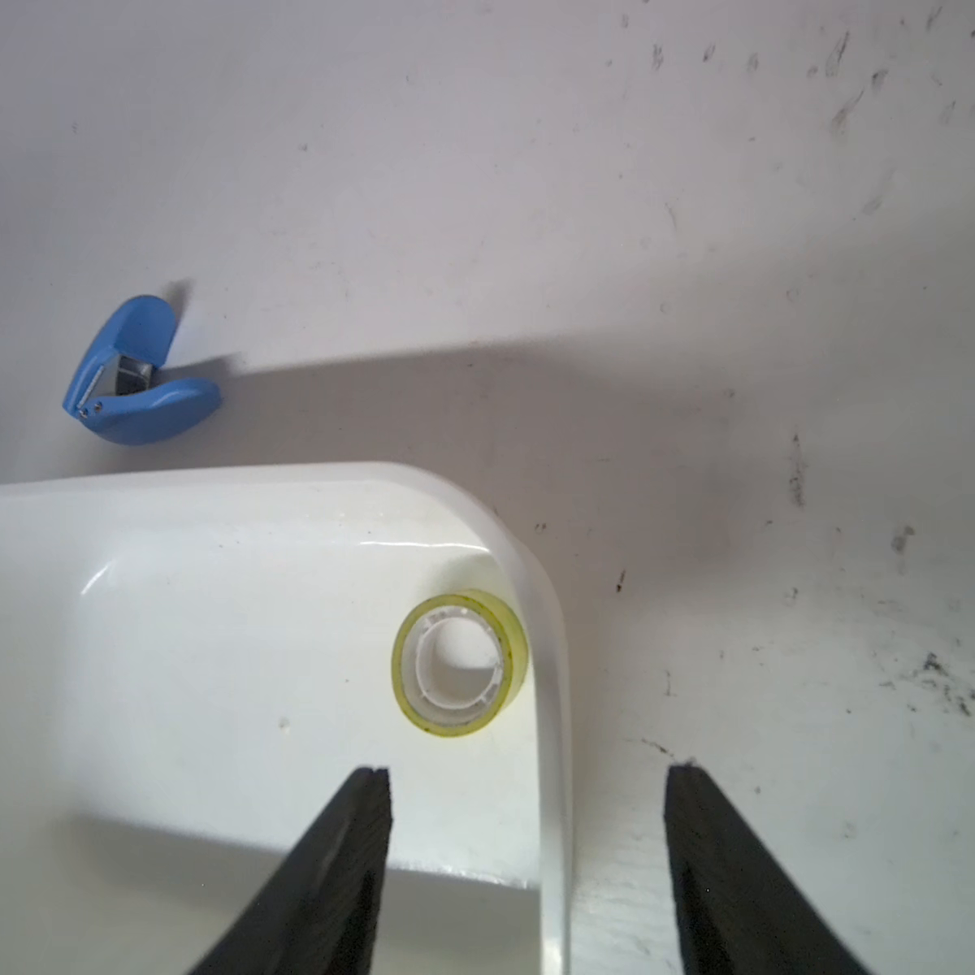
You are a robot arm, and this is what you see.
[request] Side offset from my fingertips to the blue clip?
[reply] The TCP must translate sideways to align with the blue clip, by 159 mm to the left.
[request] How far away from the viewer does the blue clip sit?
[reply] The photo places the blue clip at a depth of 222 mm.
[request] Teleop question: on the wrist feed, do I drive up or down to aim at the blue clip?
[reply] To line up on the blue clip, the camera view shows the gripper should go up.
